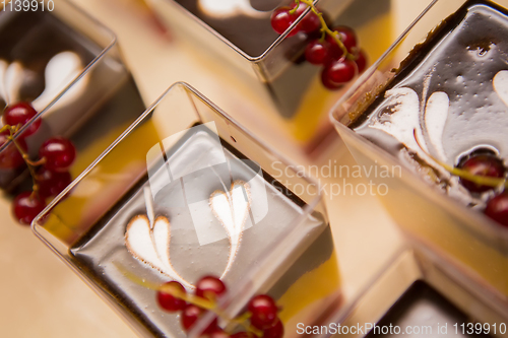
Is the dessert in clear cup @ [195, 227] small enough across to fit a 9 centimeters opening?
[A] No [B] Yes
B
